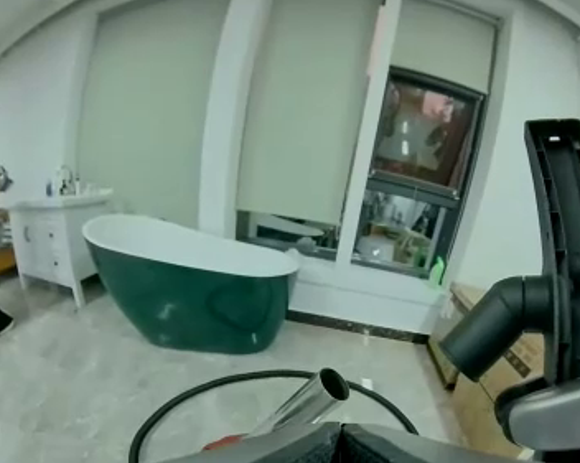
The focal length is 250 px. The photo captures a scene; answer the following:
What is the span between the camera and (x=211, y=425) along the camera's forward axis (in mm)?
816

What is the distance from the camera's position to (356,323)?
1627 millimetres

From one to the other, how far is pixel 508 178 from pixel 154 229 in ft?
7.639

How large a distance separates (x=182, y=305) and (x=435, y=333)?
155.3cm

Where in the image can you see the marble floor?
[56, 396]

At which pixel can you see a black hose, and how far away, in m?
[180,397], 0.929 m

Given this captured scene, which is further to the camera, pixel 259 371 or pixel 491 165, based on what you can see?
pixel 491 165

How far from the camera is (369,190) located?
1.740 m

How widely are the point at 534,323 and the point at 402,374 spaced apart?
56.49 inches

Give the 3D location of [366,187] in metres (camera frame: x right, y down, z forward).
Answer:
(0.525, -0.327, 1.735)

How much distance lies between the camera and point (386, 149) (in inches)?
67.81

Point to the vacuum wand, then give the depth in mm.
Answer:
(305, 402), 165 mm

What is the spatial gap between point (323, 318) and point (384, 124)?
4.786 ft

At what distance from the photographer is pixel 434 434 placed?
75.2 centimetres

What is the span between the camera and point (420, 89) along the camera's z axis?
1.605 meters

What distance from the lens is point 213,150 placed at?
169.5cm

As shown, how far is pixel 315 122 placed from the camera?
1.691 m

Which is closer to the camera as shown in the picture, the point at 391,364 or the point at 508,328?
the point at 508,328

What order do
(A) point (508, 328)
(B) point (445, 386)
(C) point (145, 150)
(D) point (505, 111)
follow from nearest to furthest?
1. (A) point (508, 328)
2. (B) point (445, 386)
3. (D) point (505, 111)
4. (C) point (145, 150)

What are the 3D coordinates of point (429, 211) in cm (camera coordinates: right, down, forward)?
(101.3, -18.8, 170.2)
